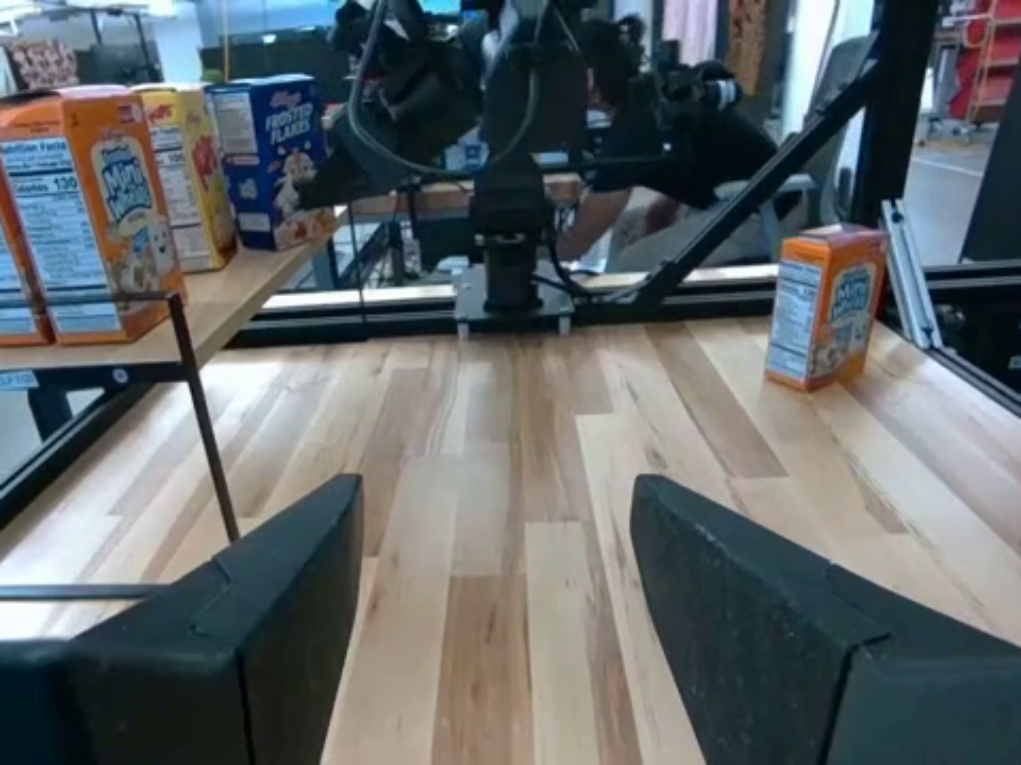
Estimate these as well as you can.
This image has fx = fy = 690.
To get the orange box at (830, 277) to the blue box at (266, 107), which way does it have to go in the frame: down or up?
Up.
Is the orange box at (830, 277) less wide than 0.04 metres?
No.
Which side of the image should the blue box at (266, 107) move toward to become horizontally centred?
Right.
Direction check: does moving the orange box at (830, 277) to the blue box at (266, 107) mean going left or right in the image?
Left.
